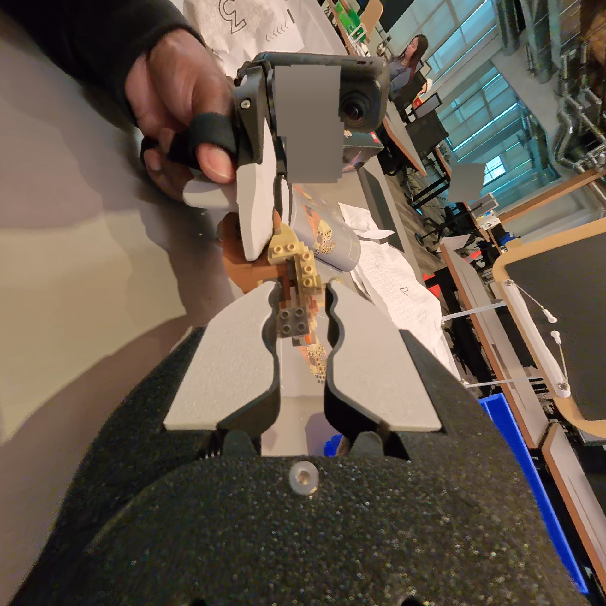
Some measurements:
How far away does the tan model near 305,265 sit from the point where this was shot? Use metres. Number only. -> 0.144
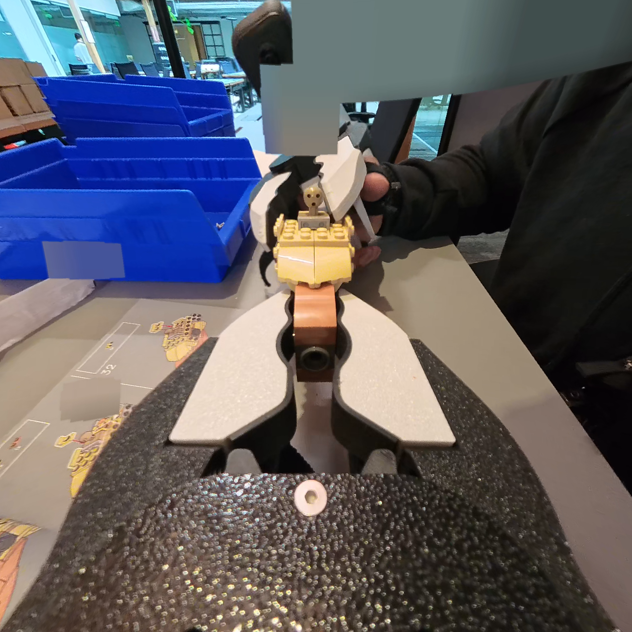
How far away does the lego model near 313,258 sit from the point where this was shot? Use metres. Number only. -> 0.115
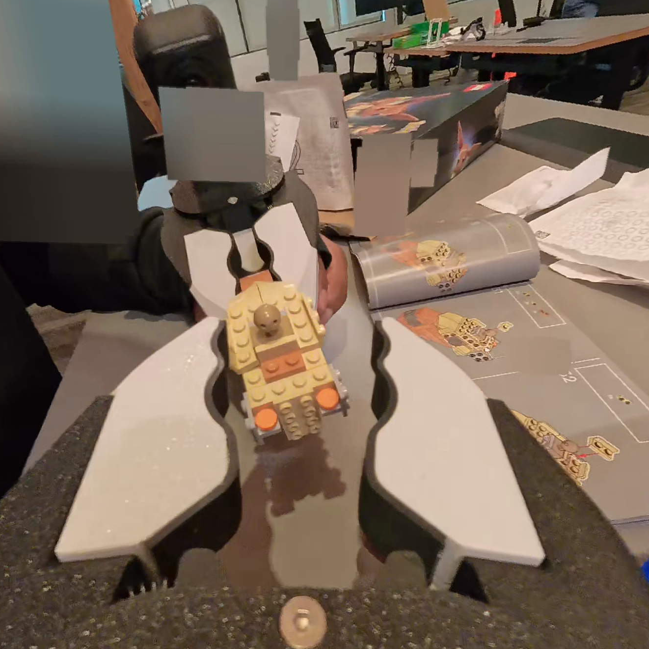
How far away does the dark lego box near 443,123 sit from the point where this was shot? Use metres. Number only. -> 0.469
